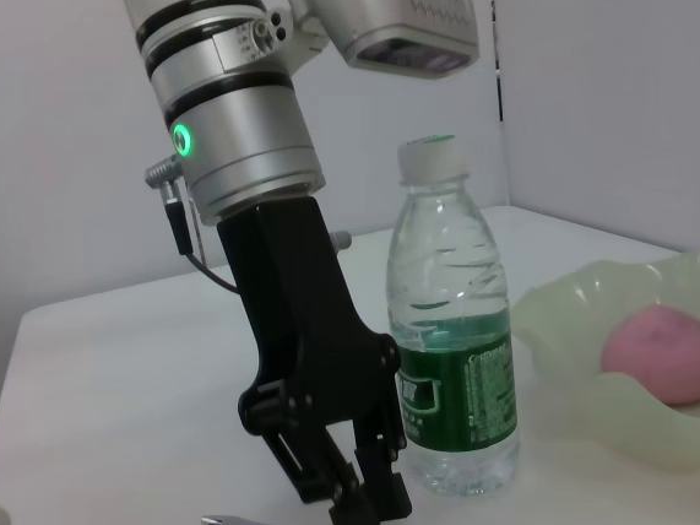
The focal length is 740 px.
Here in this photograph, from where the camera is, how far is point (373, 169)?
3.074ft

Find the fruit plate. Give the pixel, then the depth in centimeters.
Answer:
[579, 299], 49.7 centimeters

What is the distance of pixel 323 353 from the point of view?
1.004ft

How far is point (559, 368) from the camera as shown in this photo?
396 millimetres

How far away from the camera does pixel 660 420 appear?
34.2cm

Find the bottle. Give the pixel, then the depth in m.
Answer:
(451, 315), 0.345 m

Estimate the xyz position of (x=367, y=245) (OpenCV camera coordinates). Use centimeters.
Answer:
(2.1, -2.0, 89.7)

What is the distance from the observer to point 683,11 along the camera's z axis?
637mm

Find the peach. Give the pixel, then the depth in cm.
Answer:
(660, 353), 42.0 cm

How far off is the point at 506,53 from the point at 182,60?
692mm

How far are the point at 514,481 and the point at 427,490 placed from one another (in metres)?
0.04

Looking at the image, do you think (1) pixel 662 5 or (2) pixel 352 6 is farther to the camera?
(1) pixel 662 5

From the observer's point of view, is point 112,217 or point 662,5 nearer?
point 662,5

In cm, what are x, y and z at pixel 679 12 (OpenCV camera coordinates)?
(28.4, -21.5, 64.2)

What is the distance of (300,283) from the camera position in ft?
1.02

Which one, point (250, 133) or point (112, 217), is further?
point (112, 217)

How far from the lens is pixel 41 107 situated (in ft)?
2.62

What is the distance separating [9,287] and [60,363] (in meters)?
0.23

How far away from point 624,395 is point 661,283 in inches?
7.51

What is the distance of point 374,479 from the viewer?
1.127 feet
